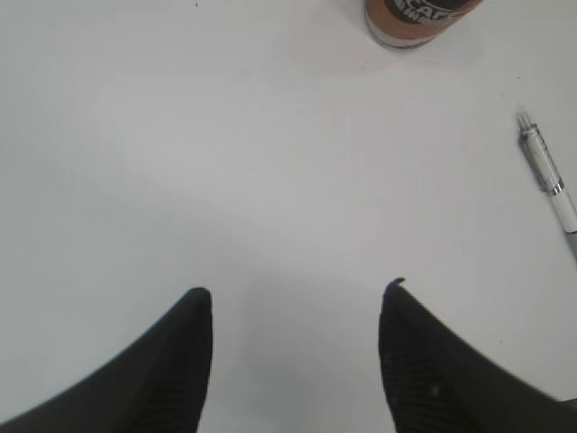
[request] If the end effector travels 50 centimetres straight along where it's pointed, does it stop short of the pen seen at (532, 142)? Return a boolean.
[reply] False
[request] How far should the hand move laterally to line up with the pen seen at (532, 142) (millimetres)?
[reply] right by 170
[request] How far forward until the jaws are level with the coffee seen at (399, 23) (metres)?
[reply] 0.192
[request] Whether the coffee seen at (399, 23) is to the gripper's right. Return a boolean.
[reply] True
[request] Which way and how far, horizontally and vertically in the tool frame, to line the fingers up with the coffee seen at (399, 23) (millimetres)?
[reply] right by 64 and up by 77
